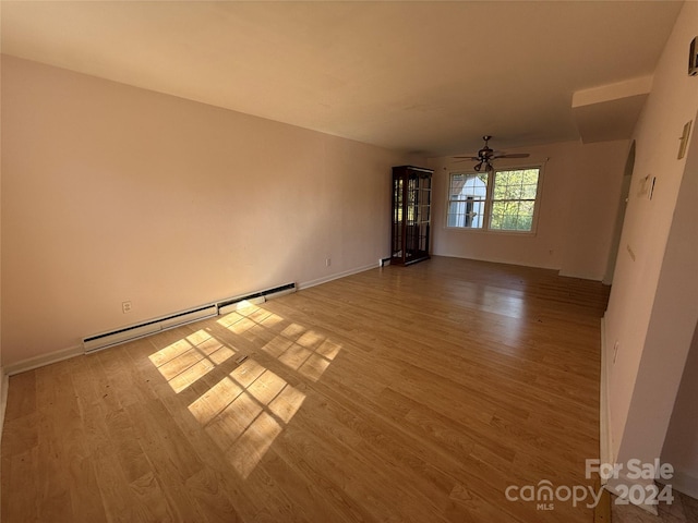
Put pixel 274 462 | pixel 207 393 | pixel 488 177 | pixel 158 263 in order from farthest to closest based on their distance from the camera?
pixel 488 177
pixel 158 263
pixel 207 393
pixel 274 462

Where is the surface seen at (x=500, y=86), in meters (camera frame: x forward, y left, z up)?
(2.64, -1.47, 1.70)

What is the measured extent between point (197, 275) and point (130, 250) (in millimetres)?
701

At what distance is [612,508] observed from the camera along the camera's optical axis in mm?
1242

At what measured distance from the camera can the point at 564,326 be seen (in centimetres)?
305

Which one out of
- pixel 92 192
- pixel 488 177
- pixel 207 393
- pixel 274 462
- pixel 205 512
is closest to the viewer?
pixel 205 512

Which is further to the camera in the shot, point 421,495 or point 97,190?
point 97,190

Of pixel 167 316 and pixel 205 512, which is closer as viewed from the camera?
pixel 205 512

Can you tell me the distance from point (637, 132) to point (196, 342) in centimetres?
543

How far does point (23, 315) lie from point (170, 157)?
72.0 inches

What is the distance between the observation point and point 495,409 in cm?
184

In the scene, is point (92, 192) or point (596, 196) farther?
point (596, 196)

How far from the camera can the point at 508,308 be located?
3.55 m

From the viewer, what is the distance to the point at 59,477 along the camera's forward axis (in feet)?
4.58

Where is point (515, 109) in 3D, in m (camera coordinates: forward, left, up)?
(3.31, -2.03, 1.85)

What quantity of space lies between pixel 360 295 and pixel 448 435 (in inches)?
102

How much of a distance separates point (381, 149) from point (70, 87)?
4.54m

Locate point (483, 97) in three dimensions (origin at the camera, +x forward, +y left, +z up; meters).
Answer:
(2.91, -1.44, 1.76)

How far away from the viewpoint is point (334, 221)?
192 inches

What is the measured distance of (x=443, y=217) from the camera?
7.09 meters

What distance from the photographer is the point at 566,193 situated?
538 cm

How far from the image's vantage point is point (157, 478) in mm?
1387

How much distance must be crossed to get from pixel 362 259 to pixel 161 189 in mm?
3673
